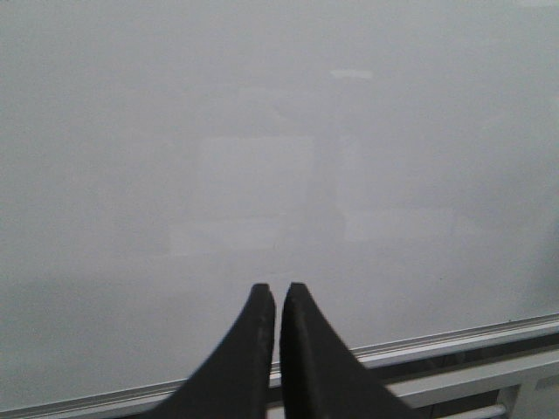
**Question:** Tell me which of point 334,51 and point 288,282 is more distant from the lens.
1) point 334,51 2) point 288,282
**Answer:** 2

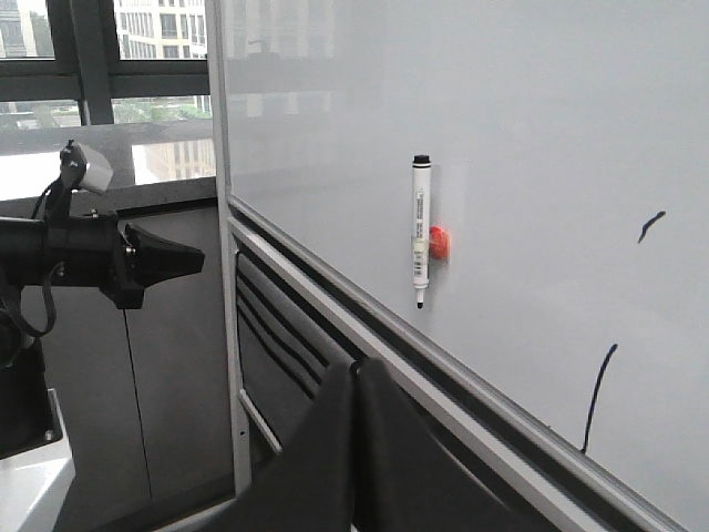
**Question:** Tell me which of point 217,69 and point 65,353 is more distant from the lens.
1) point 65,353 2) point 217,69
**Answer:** 1

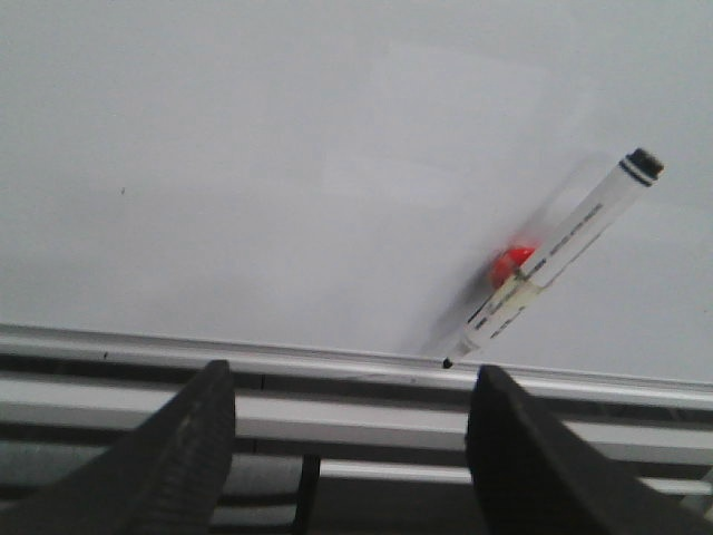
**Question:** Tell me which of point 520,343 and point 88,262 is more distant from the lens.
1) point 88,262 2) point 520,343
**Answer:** 2

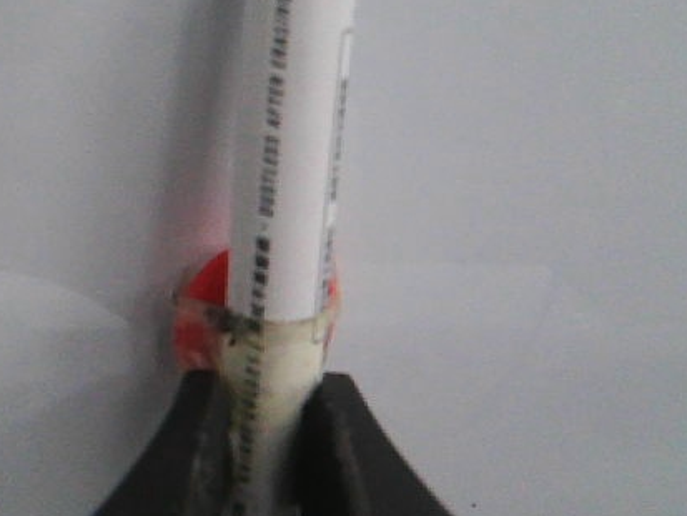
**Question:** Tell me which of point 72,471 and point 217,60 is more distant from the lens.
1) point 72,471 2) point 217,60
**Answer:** 1

